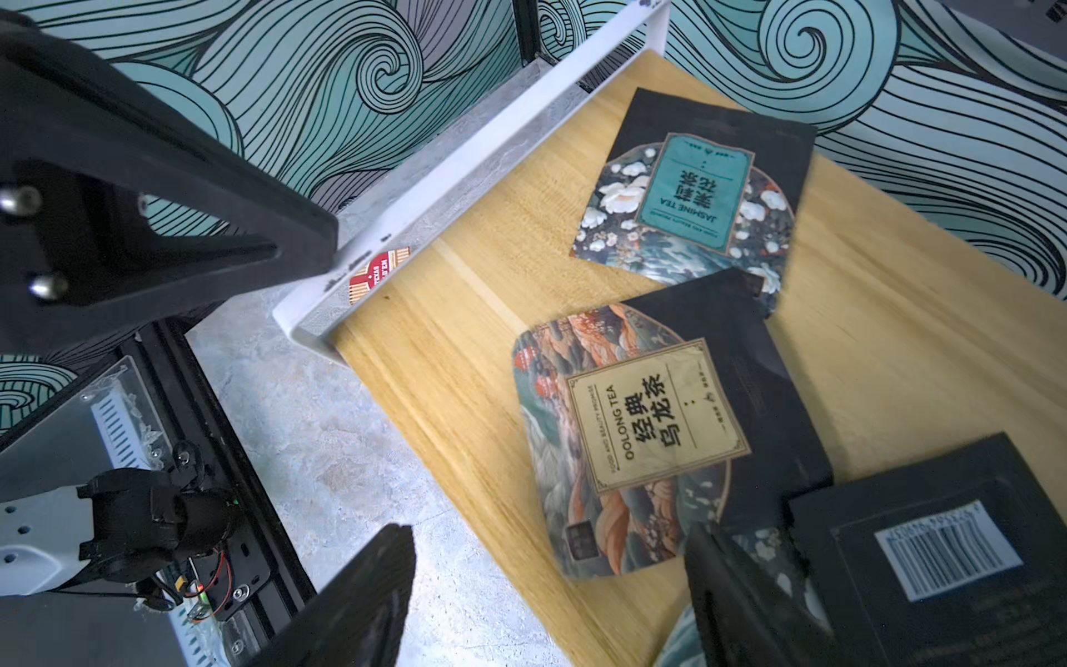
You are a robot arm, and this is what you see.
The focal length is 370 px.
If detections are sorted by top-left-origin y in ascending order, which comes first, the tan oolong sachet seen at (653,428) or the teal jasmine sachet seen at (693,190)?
the teal jasmine sachet
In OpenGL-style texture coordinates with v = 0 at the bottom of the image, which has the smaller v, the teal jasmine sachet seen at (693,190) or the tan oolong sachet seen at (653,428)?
the tan oolong sachet
